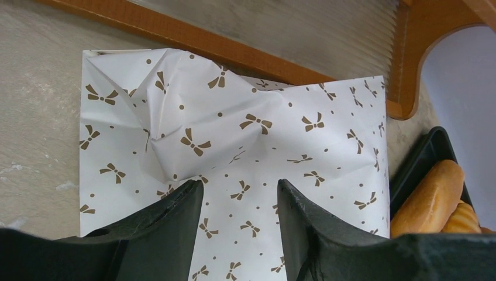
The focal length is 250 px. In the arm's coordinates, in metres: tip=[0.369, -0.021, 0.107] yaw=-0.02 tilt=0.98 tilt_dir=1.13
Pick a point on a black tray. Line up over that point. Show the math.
Black tray: pixel (417, 166)
Going straight down, the gripper lands at: (207, 175)
Gap right in the image ~ 0.396 m
Gap up in the image ~ -0.010 m, ignoring height (the point only appears above the landing spot because of the viewpoint)
Image right, in the arm's axes = (cos(yaw), sin(yaw)) = (cos(-0.02), sin(-0.02)) = (1.000, -0.020)
Image up, in the arm's axes = (-sin(yaw), cos(yaw)) = (0.020, 1.000)
Move = gap right * image right + gap up * image up = 0.396 * (1.000, -0.020) + (-0.010) * (0.020, 1.000) = (0.396, -0.018) m
Target = tip + move = (0.369, -0.021) + (0.396, -0.018) = (0.765, -0.039) m
Distance to move = sqrt(0.396**2 + (-0.018)**2) = 0.396 m
Lined up before moving (within 0.02 m)? 0.396 >= 0.02, so no
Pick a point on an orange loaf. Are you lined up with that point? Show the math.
Orange loaf: pixel (427, 208)
Going straight down, the gripper lands at: (207, 175)
Gap right in the image ~ 0.351 m
Gap up in the image ~ -0.068 m
Image right, in the arm's axes = (cos(yaw), sin(yaw)) = (cos(-0.02), sin(-0.02)) = (1.000, -0.020)
Image up, in the arm's axes = (-sin(yaw), cos(yaw)) = (0.020, 1.000)
Move = gap right * image right + gap up * image up = 0.351 * (1.000, -0.020) + (-0.068) * (0.020, 1.000) = (0.350, -0.075) m
Target = tip + move = (0.369, -0.021) + (0.350, -0.075) = (0.719, -0.096) m
Distance to move = sqrt(0.350**2 + (-0.075)**2) = 0.358 m
Lined up (within 0.02 m)? 0.358 >= 0.02, so no
